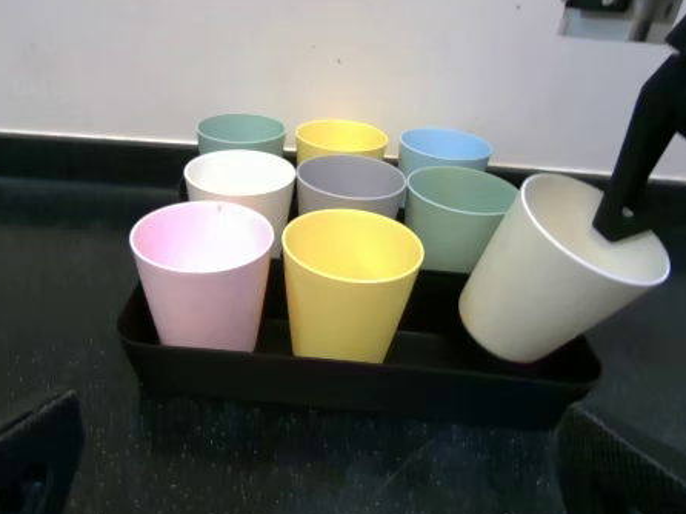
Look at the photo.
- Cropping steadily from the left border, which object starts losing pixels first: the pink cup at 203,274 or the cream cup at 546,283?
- The pink cup.
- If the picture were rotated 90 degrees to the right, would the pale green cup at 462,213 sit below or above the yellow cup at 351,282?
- Below.
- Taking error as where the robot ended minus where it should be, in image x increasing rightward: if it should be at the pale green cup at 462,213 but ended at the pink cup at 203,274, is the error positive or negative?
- Negative.
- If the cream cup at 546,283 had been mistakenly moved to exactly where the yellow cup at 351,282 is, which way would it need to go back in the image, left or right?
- Right.
